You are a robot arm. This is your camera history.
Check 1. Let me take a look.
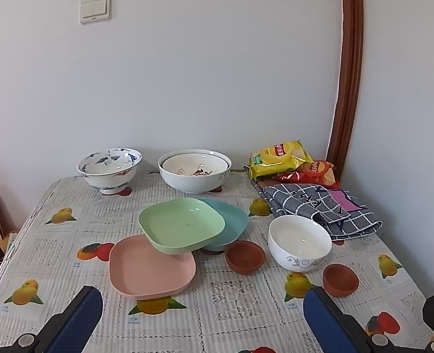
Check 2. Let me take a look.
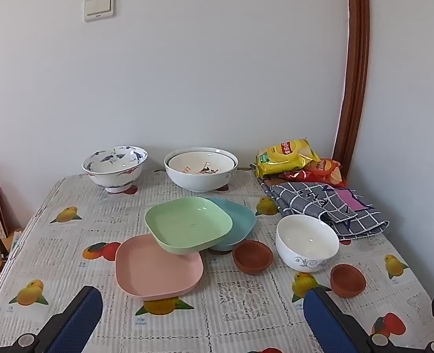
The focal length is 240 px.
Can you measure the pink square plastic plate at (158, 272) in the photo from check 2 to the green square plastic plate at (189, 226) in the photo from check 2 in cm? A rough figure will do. around 11cm
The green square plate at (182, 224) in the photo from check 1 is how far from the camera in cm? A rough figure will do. around 46cm
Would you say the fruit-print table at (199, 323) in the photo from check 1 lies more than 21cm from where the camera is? yes
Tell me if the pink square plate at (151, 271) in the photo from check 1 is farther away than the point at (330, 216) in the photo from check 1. no
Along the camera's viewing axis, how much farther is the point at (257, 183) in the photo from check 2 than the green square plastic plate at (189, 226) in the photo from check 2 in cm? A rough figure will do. around 24cm
